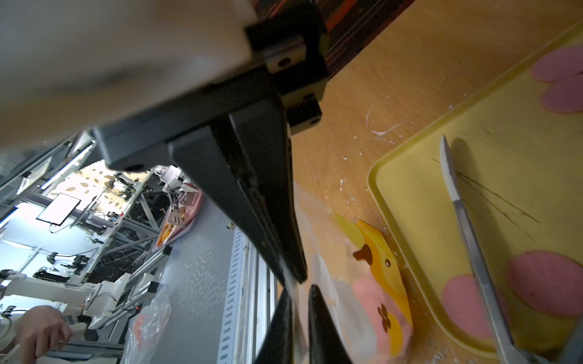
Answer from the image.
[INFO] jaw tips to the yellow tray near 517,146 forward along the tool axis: 139 mm
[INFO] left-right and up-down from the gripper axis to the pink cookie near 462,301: Right 143 mm, down 78 mm
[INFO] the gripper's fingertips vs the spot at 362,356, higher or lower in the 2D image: Higher
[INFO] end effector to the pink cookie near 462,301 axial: 52 mm
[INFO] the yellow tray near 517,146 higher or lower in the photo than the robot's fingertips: Higher
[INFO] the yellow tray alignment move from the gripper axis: Right 225 mm, up 24 mm
